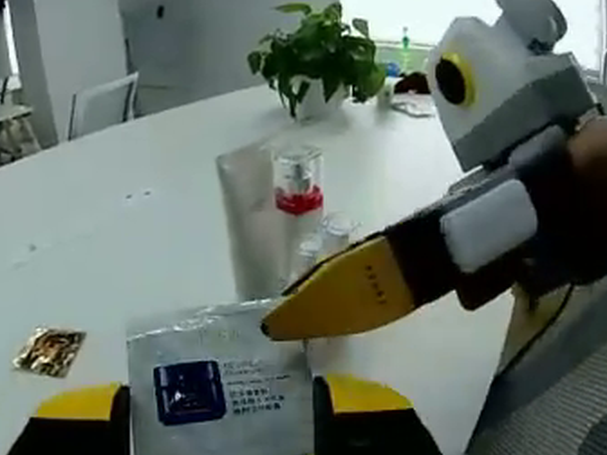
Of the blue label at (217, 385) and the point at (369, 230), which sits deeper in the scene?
point at (369, 230)

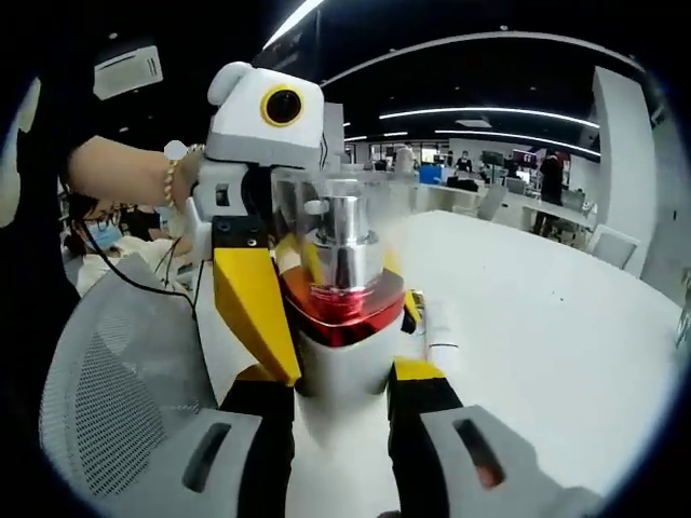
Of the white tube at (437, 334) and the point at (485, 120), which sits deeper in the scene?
point at (485, 120)

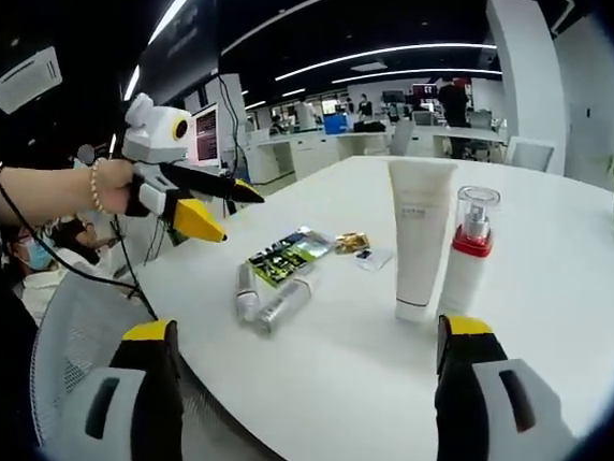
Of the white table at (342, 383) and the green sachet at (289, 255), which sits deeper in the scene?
green sachet

